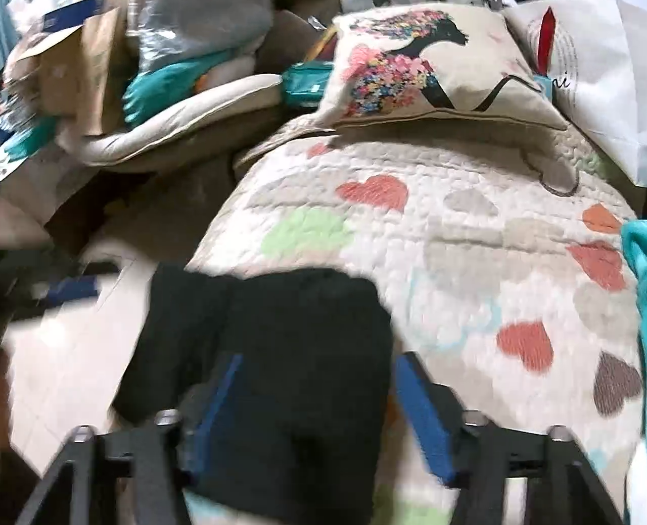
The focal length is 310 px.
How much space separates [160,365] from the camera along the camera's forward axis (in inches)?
7.60

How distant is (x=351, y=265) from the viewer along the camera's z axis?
12.27 inches

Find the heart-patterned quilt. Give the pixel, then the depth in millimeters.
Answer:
(450, 240), 329 millimeters

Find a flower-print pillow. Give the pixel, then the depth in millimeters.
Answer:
(425, 68), 363 millimeters

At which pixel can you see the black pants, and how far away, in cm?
[283,381], 18.2 cm

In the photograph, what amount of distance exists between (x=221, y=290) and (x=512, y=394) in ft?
0.82

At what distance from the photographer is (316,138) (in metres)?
0.49

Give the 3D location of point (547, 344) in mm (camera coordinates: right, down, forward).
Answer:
(215, 76, 233)

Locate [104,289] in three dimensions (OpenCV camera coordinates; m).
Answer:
(-0.677, 0.076, 0.783)

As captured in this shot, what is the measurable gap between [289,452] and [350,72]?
18.47 inches

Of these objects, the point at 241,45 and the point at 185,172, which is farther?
the point at 185,172

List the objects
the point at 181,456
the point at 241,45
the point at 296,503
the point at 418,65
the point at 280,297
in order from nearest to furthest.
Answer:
the point at 181,456
the point at 296,503
the point at 280,297
the point at 418,65
the point at 241,45

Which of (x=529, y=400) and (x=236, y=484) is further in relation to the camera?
(x=529, y=400)

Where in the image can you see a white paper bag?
[627,89]

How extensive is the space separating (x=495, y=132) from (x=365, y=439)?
503mm

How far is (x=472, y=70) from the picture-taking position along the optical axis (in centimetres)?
34.0

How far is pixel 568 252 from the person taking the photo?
11.64 inches

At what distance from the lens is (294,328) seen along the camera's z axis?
204 millimetres

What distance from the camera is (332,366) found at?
0.19 metres

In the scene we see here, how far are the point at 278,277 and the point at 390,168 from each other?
0.861 feet

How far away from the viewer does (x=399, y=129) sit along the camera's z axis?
0.45m
